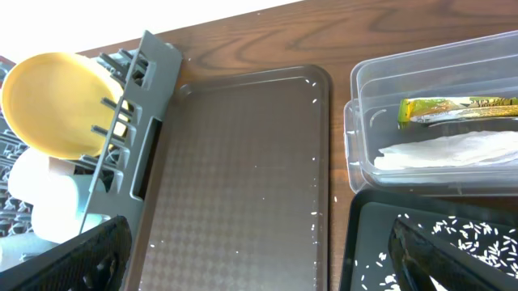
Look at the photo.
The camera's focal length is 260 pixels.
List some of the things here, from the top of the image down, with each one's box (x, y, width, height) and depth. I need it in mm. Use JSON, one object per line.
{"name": "clear plastic container", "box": [344, 31, 174, 164], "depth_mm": 278}
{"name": "gray dish rack", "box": [0, 31, 183, 214], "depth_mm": 481}
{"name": "yellow bowl", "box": [2, 53, 121, 106], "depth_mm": 431}
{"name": "brown plastic tray", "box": [126, 65, 203, 226], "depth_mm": 397}
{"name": "green snack packet", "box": [398, 96, 120, 32], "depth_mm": 316}
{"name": "white tissue", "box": [374, 131, 144, 39], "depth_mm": 283}
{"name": "white cup", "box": [8, 148, 66, 57], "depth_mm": 454}
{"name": "white cup", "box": [32, 175, 74, 68], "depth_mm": 391}
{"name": "black tray", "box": [340, 190, 178, 101], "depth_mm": 305}

